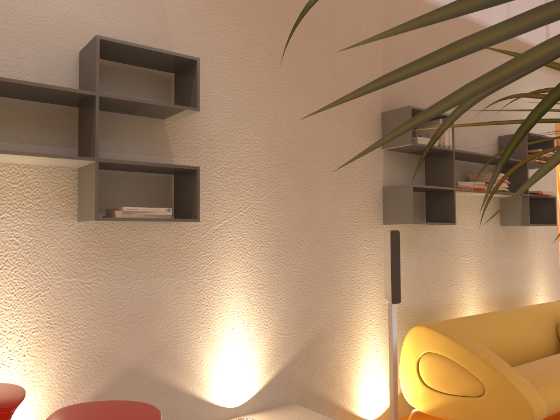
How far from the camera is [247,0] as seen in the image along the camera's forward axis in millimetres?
2969

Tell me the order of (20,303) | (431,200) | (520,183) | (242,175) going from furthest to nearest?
(520,183) > (431,200) > (242,175) > (20,303)

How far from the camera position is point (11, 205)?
2.18 meters

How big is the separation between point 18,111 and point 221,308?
4.52 feet

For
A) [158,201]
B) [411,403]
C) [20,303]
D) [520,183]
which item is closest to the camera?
[20,303]

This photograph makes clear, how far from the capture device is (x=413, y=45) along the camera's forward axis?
12.7 ft

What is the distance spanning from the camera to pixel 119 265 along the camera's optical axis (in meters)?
2.45

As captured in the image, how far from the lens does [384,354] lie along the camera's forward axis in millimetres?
3528

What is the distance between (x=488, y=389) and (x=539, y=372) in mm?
538

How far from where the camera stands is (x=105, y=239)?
2.42 m

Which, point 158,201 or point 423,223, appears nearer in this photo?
point 158,201

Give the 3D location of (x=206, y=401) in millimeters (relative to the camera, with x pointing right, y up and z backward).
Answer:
(-387, -1006, -2694)

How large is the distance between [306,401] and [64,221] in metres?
1.76

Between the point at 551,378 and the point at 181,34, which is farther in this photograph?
the point at 551,378

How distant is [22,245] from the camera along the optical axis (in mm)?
2204

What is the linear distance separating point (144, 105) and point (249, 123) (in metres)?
0.74

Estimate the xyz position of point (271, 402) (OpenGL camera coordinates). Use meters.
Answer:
(-0.05, -1.11, -2.94)

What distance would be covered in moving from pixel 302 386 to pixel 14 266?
1754 millimetres

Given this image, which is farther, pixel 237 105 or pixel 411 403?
pixel 411 403

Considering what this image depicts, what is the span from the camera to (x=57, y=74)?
2.32m

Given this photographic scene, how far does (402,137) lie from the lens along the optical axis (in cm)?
346

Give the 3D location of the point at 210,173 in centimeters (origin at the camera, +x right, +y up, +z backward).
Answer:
(-37, 20, -277)

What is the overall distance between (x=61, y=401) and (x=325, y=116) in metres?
2.17
